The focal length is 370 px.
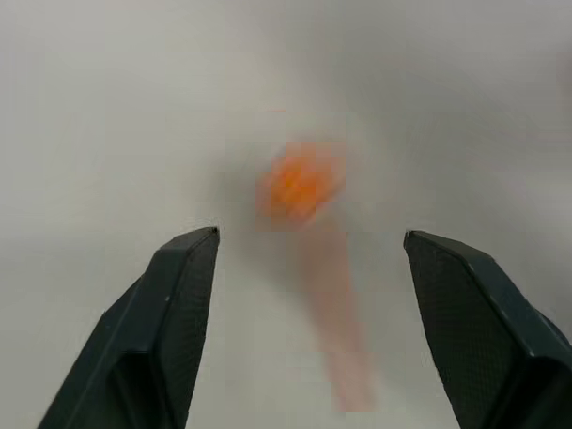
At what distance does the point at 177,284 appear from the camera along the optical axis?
0.067m

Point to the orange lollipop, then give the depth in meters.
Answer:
(301, 180), 0.139 meters

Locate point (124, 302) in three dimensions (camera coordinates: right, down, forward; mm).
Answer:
(-29, 16, 66)

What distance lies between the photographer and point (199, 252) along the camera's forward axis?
82 millimetres

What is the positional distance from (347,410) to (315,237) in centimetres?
6.0

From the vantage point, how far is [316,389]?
122 millimetres

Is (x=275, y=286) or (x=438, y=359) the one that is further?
(x=275, y=286)

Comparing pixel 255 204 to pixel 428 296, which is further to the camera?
pixel 255 204

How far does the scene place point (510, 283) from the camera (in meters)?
0.068

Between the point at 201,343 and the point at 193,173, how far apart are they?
2.66 inches

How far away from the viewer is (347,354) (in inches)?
5.05

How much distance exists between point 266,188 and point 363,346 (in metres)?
0.066

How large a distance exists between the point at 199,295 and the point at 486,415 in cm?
5.9

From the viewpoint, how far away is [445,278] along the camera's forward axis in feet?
0.259

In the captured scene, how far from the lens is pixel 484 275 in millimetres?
69

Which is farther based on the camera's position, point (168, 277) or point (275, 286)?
point (275, 286)

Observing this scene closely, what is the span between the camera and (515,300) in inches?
2.53

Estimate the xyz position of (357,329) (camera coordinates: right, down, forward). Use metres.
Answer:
(0.025, 0.041, 0.131)
